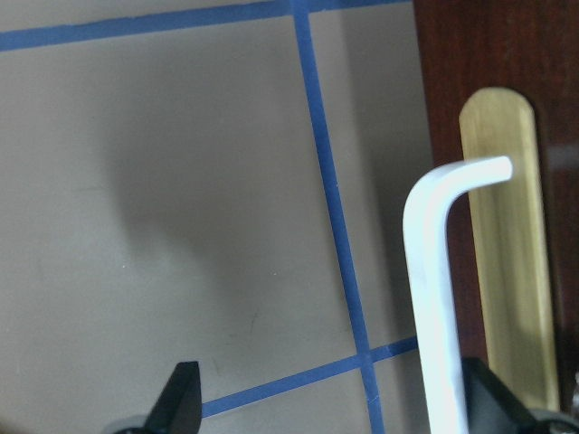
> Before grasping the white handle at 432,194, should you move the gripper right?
Yes
